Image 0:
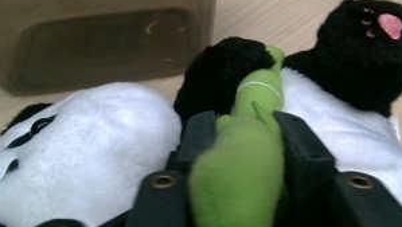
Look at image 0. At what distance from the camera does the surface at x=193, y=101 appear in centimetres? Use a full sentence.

Looking through the camera, the surface at x=193, y=101 is about 13.1cm away.

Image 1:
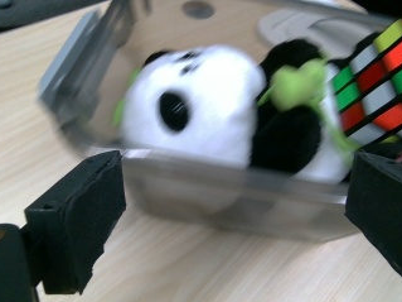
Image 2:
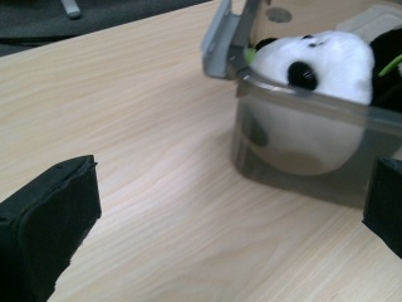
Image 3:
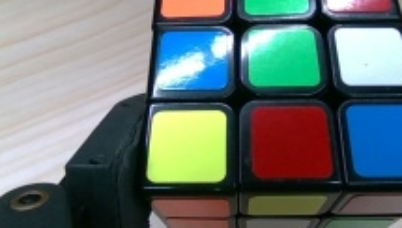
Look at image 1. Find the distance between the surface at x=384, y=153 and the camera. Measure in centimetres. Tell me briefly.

The surface at x=384, y=153 is at a depth of 15.3cm.

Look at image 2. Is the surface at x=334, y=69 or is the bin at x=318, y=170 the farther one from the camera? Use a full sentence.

In terms of distance to the camera, between the surface at x=334, y=69 and the bin at x=318, y=170 the larger belongs to the bin at x=318, y=170.

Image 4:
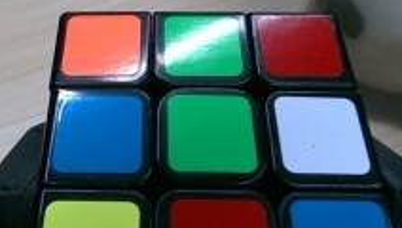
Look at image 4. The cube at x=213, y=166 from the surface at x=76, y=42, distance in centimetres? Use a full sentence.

The segment joining the cube at x=213, y=166 and the surface at x=76, y=42 has a length of 4.0cm.

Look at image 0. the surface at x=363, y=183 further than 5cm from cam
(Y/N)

Y.

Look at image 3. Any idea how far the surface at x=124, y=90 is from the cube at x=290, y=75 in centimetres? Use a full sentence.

The straight-line distance between the surface at x=124, y=90 and the cube at x=290, y=75 is 12.2cm.

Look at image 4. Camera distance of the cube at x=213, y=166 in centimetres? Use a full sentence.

The distance from the camera to the cube at x=213, y=166 is 7.6cm.

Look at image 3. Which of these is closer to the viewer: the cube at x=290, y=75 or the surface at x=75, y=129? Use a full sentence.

Looking at the cube at x=290, y=75 and the surface at x=75, y=129, what sits nearer the lens is the cube at x=290, y=75.

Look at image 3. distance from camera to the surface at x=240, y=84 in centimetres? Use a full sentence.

From where the picture was taken, the surface at x=240, y=84 is about 8.0cm away.

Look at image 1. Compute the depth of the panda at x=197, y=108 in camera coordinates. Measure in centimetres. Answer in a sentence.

The distance from the camera to the panda at x=197, y=108 comes out to 16.8cm.

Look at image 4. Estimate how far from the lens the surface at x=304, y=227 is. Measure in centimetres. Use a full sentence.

Seen from the camera, the surface at x=304, y=227 lies at a depth of 7.1cm.

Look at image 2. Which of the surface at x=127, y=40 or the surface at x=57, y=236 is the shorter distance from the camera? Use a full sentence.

Of the surface at x=127, y=40 and the surface at x=57, y=236, nearest the camera position is the surface at x=57, y=236.

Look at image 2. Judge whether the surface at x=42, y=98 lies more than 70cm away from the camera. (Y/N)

N.

